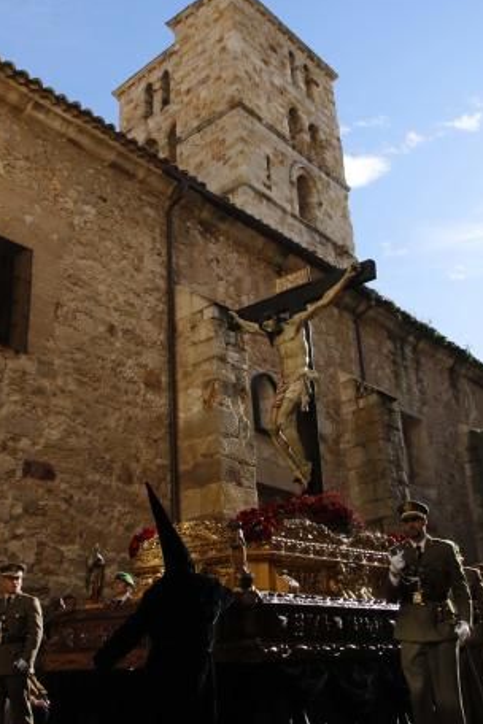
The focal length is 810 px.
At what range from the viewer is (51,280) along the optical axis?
9958mm

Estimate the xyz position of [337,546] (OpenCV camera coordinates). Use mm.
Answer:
(726, 1391, 6286)

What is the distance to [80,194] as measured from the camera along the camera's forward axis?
35.3 ft

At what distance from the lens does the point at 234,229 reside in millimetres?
13333

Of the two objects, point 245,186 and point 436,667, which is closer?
point 436,667

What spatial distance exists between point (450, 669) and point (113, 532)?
18.3ft

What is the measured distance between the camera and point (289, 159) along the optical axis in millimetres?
24079

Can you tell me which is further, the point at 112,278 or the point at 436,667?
the point at 112,278

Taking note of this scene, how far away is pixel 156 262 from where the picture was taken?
458 inches

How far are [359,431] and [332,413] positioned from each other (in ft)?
1.87

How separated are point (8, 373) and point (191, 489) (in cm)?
283

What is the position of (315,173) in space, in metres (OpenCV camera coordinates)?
(2.33, -5.93, 25.10)

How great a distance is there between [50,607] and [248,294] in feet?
21.4

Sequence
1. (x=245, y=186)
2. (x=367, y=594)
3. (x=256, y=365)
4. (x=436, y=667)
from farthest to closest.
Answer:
(x=245, y=186) > (x=256, y=365) > (x=367, y=594) > (x=436, y=667)

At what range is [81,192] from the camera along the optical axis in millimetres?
10781

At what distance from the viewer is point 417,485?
1715 cm

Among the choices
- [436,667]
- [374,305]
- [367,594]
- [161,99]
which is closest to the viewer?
[436,667]

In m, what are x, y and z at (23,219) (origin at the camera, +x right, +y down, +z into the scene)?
(-2.69, -1.75, 9.81)

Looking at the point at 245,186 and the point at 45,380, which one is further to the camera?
the point at 245,186

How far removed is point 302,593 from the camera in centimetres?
579

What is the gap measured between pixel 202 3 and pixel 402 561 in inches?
936

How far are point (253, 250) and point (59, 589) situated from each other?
6.87m

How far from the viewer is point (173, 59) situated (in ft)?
84.3
